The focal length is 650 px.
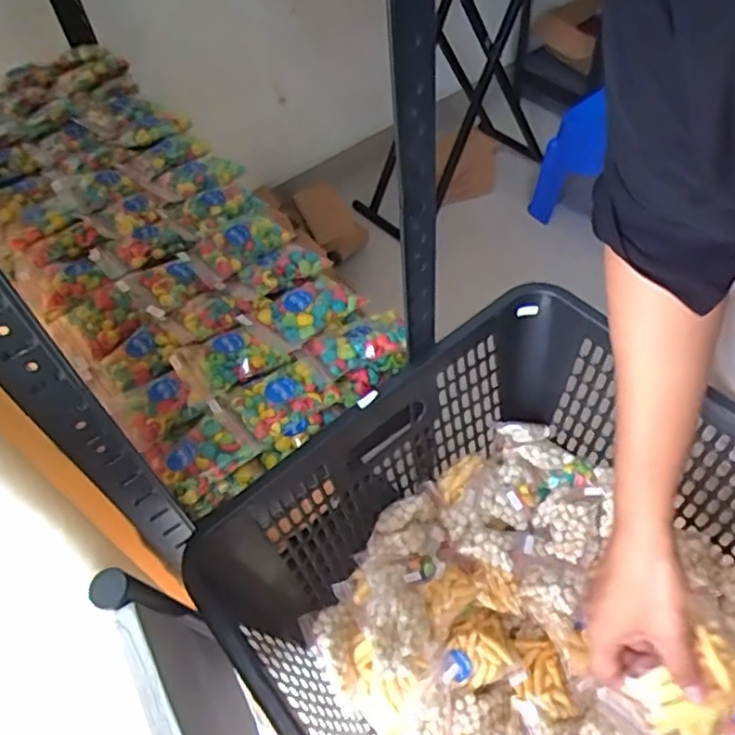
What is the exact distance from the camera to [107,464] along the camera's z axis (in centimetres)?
43.0

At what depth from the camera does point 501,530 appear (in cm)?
66.8

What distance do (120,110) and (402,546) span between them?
0.64m

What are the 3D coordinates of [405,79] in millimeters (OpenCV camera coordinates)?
(22, -167, 378)

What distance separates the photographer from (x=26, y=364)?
1.123 ft

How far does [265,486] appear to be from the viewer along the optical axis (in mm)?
537

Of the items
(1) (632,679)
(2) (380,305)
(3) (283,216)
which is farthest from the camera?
(2) (380,305)

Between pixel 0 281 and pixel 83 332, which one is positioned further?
pixel 83 332

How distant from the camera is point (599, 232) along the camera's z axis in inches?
17.19

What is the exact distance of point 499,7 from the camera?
5.148 feet

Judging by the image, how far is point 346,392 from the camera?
23.93 inches

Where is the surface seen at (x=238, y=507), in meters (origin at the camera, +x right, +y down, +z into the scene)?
(-0.106, 0.114, 0.533)

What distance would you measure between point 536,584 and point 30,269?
24.35 inches

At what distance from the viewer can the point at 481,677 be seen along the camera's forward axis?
2.146ft

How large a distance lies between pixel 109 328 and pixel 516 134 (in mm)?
1274

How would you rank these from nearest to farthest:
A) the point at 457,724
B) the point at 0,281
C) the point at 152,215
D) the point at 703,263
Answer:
the point at 0,281 < the point at 703,263 < the point at 457,724 < the point at 152,215

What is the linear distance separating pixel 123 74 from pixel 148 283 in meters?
0.39

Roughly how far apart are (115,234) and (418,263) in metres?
0.38

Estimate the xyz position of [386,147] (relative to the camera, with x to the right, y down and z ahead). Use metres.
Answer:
(0.045, -0.524, 1.553)

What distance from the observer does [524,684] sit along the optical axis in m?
0.66

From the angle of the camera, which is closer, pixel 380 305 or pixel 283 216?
pixel 283 216

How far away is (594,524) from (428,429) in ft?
0.62

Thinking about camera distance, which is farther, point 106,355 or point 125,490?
point 106,355
